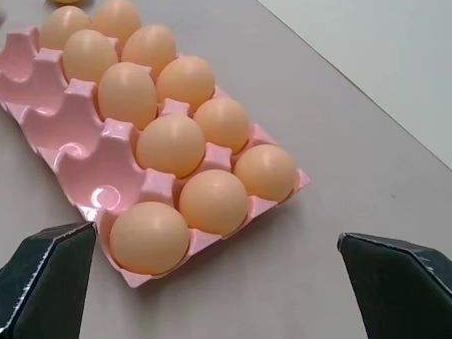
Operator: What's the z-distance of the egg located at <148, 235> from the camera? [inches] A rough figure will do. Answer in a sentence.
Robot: I'd say 8 inches.
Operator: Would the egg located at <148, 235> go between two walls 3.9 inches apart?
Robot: yes
